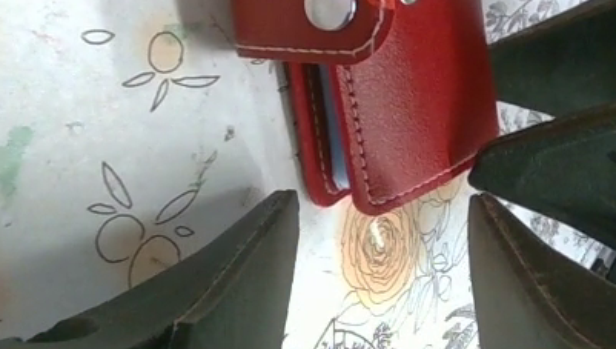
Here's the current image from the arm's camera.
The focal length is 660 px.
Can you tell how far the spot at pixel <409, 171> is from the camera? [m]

The camera is 0.162 metres from the spot at pixel <409, 171>.

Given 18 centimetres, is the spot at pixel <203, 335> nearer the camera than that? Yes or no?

yes

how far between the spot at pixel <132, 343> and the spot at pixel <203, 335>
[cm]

I get 1.0 centimetres.

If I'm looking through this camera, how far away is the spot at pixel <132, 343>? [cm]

Somewhere near 7.1 centimetres.

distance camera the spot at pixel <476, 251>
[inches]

Around 5.1 inches.

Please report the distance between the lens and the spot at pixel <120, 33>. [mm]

Roughly 125 millimetres from the viewpoint.

